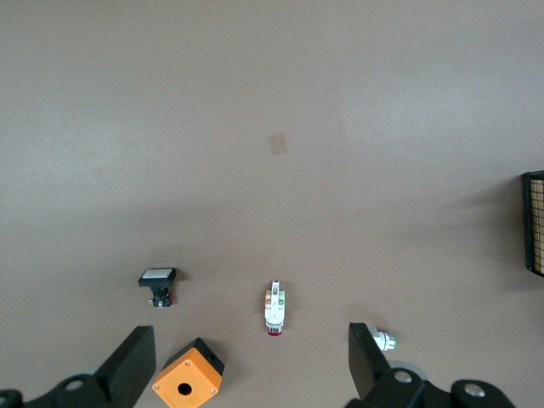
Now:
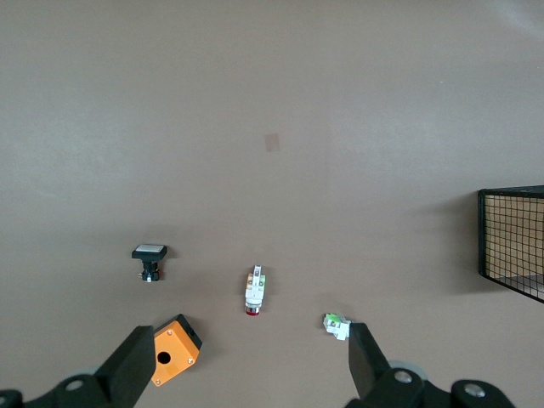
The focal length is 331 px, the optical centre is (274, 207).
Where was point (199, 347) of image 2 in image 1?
[221, 371]
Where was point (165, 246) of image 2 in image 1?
[173, 269]
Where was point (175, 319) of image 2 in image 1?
[193, 345]
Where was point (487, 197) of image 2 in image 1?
[533, 182]
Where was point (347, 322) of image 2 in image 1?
[378, 333]
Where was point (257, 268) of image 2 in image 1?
[274, 284]
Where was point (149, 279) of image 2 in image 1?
[160, 305]
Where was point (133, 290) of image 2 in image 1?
[145, 316]
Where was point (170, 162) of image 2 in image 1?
[168, 178]
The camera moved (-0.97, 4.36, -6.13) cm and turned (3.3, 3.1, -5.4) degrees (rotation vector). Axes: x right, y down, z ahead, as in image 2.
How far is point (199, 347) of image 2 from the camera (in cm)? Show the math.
In image 1: (221, 371)
Lens distortion: small
Without the rotation = (221, 371) rotated by (-3.3, -3.1, 5.4) degrees = (184, 391)
Shift in y = 391 - 347 = 44 px
Pixels from centre = 391 - 207 = 184 px
Depth = (focal length · move down - pixels from centre · move ahead) / shift = (331 · 4.36 - 184 · (-6.13)) / 44 = (1443.16 - (-1127.92)) / 44 = 2571.08 / 44 = 58.4 cm
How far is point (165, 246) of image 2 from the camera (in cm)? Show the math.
In image 1: (173, 269)
Lens distortion: small
Without the rotation = (173, 269) rotated by (-3.3, -3.1, 5.4) degrees = (145, 279)
Shift in y = 279 - 246 = 33 px
Pixels from centre = 279 - 207 = 72 px
Depth = (focal length · move down - pixels from centre · move ahead) / shift = (331 · 4.36 - 72 · (-6.13)) / 33 = (1443.16 - (-441.36)) / 33 = 1884.52 / 33 = 57.1 cm
